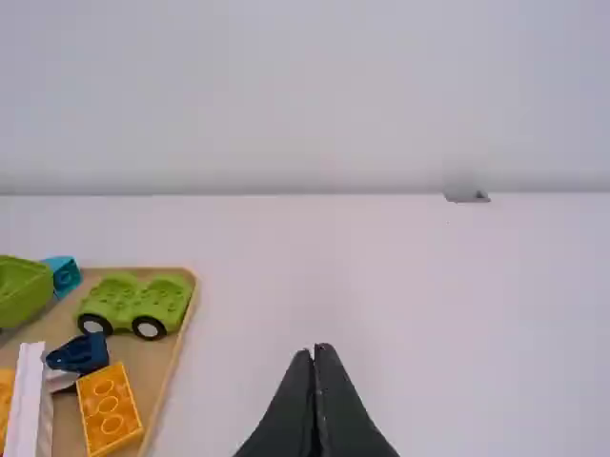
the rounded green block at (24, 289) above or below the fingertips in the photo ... above
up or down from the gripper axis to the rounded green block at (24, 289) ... down
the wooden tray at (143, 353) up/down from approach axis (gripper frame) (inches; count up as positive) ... -6.3
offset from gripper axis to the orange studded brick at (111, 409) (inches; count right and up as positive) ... (-5.4, -5.7)
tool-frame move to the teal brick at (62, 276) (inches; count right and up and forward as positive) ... (-9.9, -5.1, 9.5)
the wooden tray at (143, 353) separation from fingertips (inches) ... 10.7
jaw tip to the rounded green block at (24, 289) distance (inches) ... 13.2
